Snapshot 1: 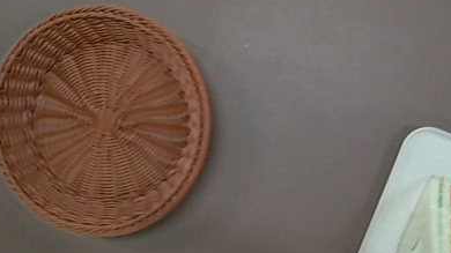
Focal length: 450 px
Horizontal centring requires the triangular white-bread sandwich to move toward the left.
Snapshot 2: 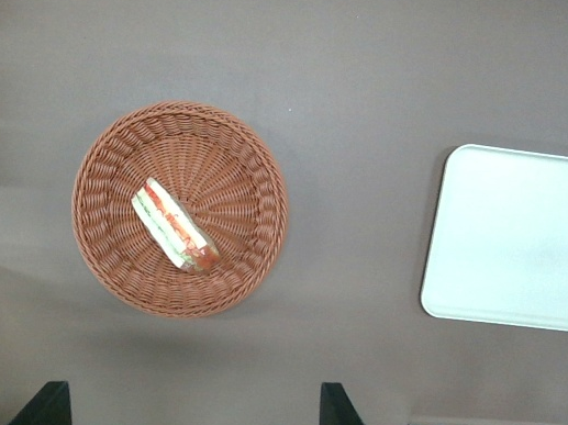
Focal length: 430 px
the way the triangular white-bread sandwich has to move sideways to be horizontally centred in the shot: right.
